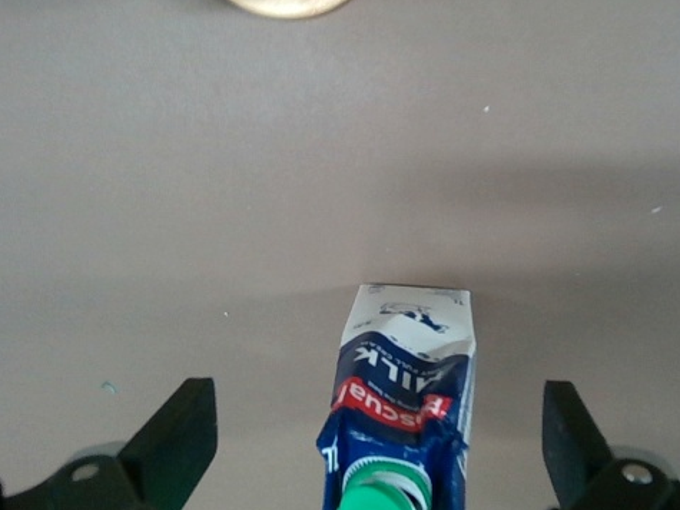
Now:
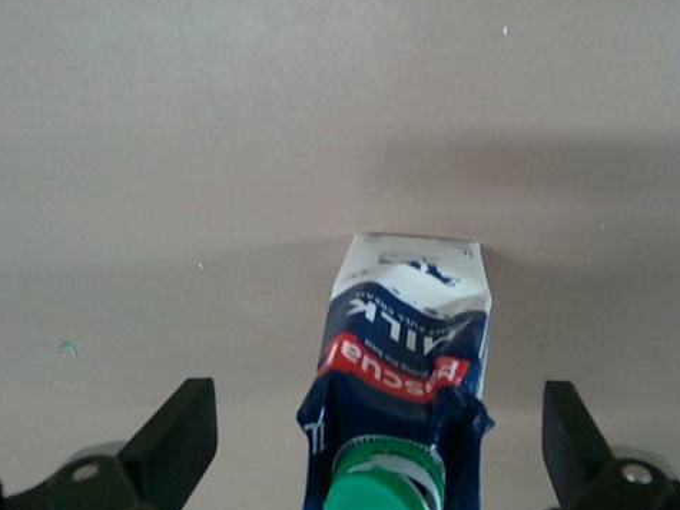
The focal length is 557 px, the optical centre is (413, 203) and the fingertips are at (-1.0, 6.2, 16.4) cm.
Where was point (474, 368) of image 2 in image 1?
[455, 404]
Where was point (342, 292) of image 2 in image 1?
[350, 340]
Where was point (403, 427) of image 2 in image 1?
[398, 451]
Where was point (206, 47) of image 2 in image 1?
[231, 127]
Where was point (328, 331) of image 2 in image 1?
[339, 374]
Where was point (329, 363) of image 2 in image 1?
[341, 401]
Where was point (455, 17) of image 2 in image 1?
[444, 98]
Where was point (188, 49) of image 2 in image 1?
[215, 128]
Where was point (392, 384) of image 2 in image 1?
[390, 417]
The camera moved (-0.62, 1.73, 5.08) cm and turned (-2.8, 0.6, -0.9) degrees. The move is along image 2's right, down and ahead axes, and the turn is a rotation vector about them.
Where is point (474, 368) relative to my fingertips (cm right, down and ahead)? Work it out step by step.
Match in image 1: (455, 404)
Lens distortion: small
With the camera's turn undone = (455, 404) rotated by (2.8, -0.6, 0.9) degrees = (446, 374)
Shift in x = 446 − 474 = -28 px
Pixels from centre = 446 − 413 = 33 px
Depth = (focal length × move right − pixels from centre × move ahead) ÷ shift = (557 × (-0.62) − 33 × 5.08) ÷ (-28) = (-345.34 − 167.64) ÷ (-28) = -512.98 ÷ (-28) = 18.3 cm
Right of the camera = (x − centre x) × depth ÷ focal length = (474 − 413) × 18.3 ÷ 557 = 2.0 cm
Down from the camera = (y − centre y) × depth ÷ focal length = (368 − 203) × 18.3 ÷ 557 = 5.4 cm
From the fingertips = (right, down, depth) − fingertips = (2.0, 5.4, 18.3) − (-1.0, 6.2, 16.4) = (3.0, -0.8, 1.9) cm
If I closed now, would that point be between the fingertips? no
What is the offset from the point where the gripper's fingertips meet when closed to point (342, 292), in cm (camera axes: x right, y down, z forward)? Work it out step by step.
Match in image 1: (350, 340)
Lens distortion: small, but the parallax is too slight for a reliable depth
Depth by eye ≈ 22.5 cm
Right of the camera = (x − centre x) × depth ÷ focal length = (342 − 413) × 22.5 ÷ 557 = -2.9 cm
Down from the camera = (y − centre y) × depth ÷ focal length = (292 − 203) × 22.5 ÷ 557 = 3.6 cm
From the fingertips = (right, down, depth) − fingertips = (-2.9, 3.6, 22.5) − (-1.0, 6.2, 16.4) = (-1.9, -2.6, 6.1) cm
If I closed now, would that point be between the fingertips? no
